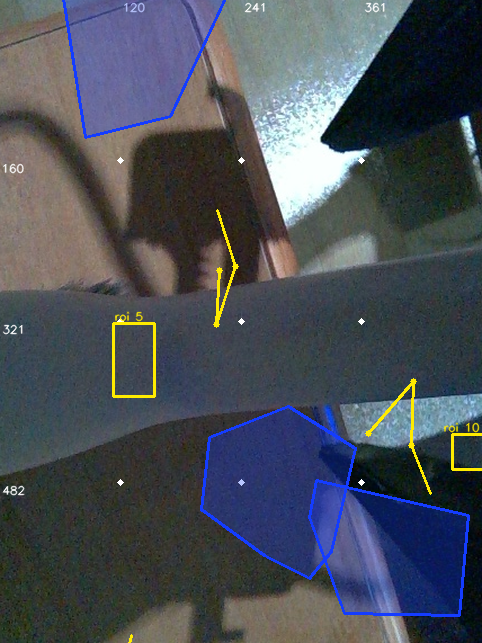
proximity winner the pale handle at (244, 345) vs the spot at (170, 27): The pale handle at (244, 345)
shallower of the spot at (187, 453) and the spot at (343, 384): The spot at (343, 384)
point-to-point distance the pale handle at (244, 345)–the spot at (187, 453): 3.1in
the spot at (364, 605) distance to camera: 6.4in
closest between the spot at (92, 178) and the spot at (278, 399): The spot at (278, 399)
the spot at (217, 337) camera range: 3.4in
